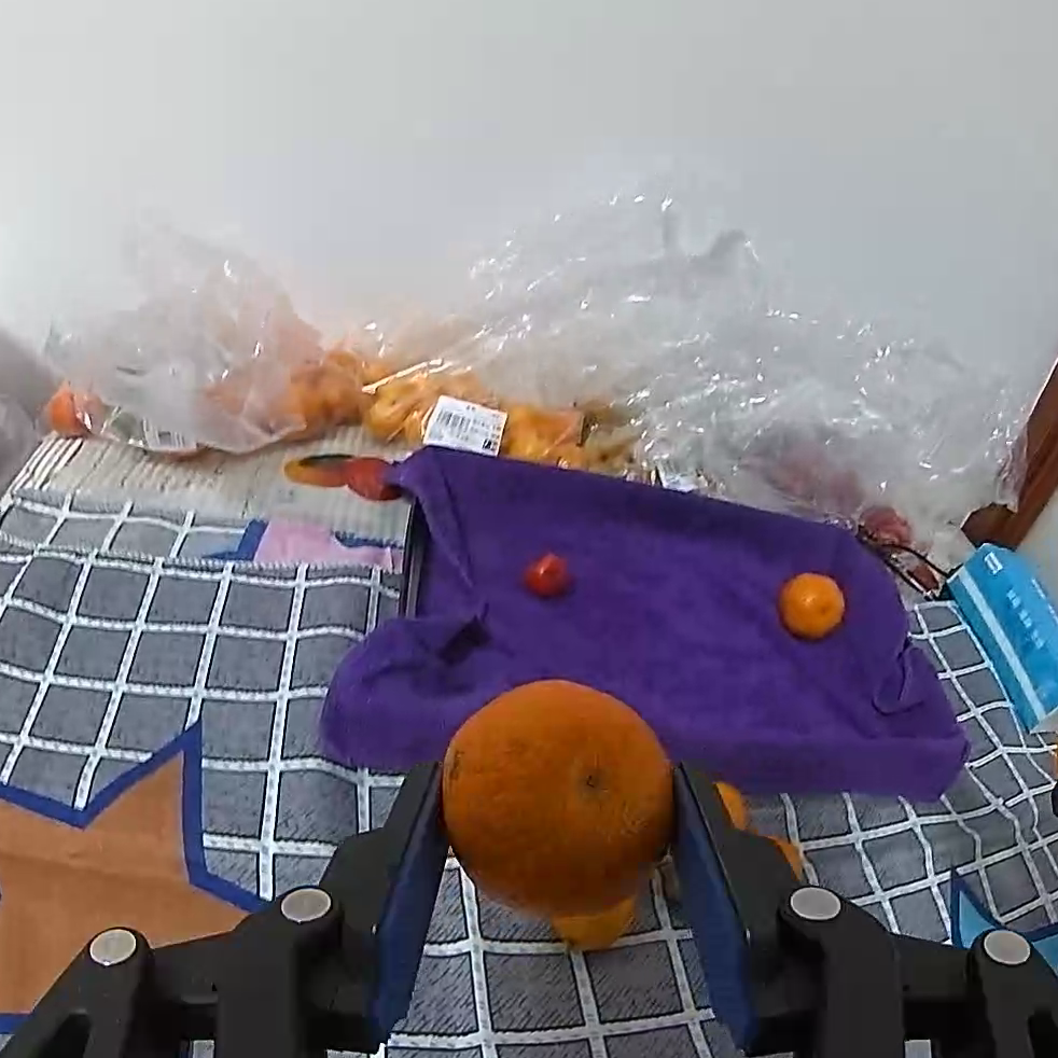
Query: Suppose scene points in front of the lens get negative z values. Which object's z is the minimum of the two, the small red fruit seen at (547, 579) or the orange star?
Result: The small red fruit.
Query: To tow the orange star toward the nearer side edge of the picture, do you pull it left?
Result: Yes.
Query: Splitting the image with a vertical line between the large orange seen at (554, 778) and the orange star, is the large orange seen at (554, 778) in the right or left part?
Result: Right.
